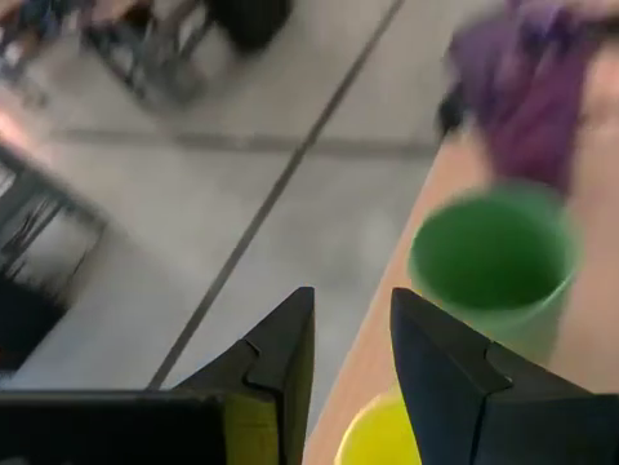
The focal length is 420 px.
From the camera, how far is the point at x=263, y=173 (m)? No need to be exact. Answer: 2.27 m.
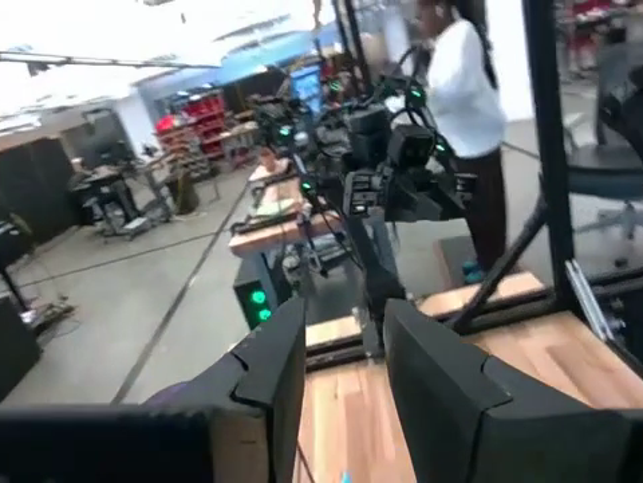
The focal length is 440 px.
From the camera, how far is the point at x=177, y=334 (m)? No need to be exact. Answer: 3.07 m.
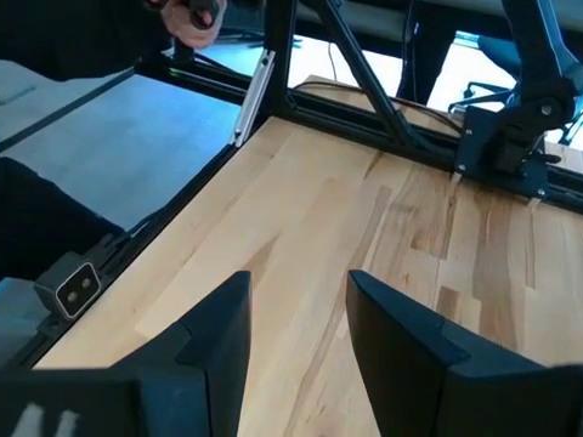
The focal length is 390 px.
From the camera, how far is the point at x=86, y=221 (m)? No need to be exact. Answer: 0.85 m.
